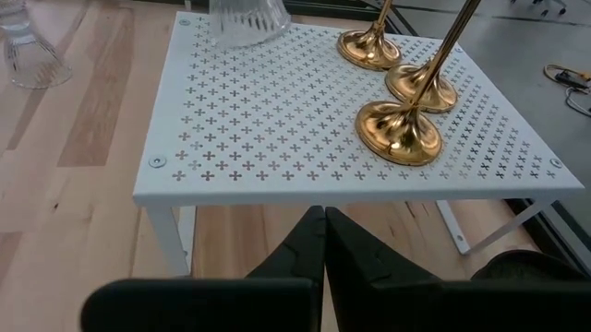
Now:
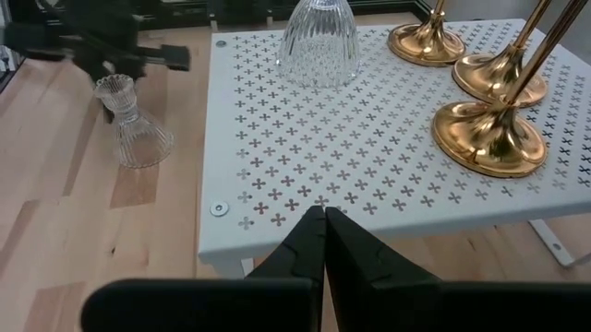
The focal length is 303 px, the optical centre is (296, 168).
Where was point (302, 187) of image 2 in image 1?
[234, 153]
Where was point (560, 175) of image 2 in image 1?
[448, 168]
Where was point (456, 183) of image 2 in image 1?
[364, 165]
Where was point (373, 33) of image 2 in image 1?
[326, 34]
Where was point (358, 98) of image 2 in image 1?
[300, 87]
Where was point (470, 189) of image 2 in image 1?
[374, 170]
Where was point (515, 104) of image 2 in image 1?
[418, 106]
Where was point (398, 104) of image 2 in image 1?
[333, 97]
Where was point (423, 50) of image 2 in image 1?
[367, 55]
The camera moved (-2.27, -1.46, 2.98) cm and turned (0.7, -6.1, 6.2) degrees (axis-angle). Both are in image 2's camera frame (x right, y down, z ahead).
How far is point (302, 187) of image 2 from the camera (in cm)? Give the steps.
Match in image 1: (234, 153)
Lens distortion: small
With the camera's turn undone = (234, 153) rotated by (-0.7, 6.1, -6.2) degrees = (266, 162)
Disparity in x = 266 - 302 = -36 px
Pixels from centre = 266 - 296 = -30 px
Depth = (focal length * move right - pixels from centre * move ahead) / disparity = (303 * (-2.27) - (-30) * 2.98) / (-36) = (-687.81 - (-89.4)) / (-36) = -598.41 / (-36) = 16.6 cm
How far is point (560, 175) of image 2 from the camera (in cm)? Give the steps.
Match in image 1: (448, 168)
Lens distortion: small
With the camera's turn undone = (448, 168) rotated by (-0.7, 6.1, -6.2) degrees = (490, 153)
Disparity in x = 490 - 560 = -70 px
Pixels from centre = 490 - 296 = 194 px
Depth = (focal length * move right - pixels from centre * move ahead) / disparity = (303 * (-2.27) - 194 * 2.98) / (-70) = (-687.81 - 578.12) / (-70) = -1265.93 / (-70) = 18.1 cm
